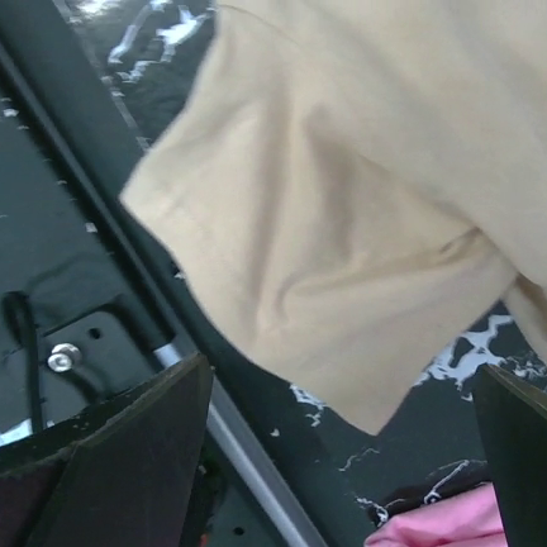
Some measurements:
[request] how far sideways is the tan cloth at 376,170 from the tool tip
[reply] 1.7 cm right
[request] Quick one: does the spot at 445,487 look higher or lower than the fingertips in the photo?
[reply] Lower
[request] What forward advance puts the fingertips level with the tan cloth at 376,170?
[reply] About 10.6 cm
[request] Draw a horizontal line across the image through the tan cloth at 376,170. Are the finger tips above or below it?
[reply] Below
